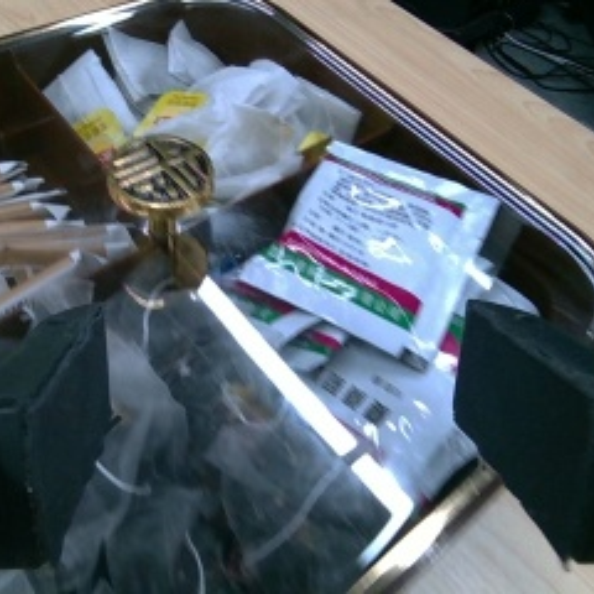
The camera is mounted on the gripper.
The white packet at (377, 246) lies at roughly 19.4 cm from the camera.
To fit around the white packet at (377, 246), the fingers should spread 6.6 cm.
